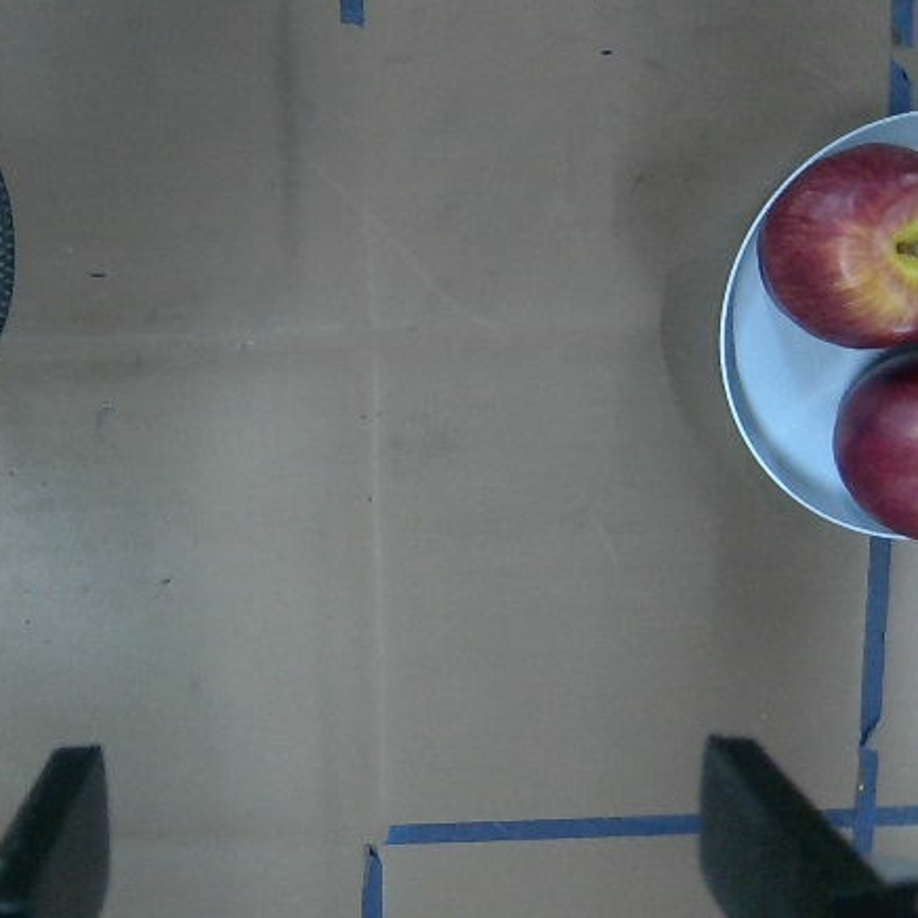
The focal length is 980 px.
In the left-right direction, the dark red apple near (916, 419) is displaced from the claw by 217 mm right.
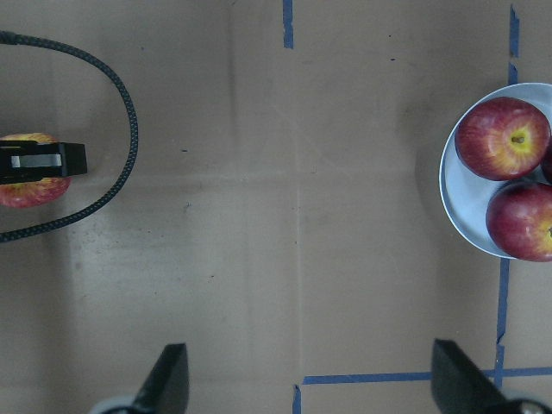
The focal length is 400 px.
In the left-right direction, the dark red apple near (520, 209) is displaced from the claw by 218 mm right.
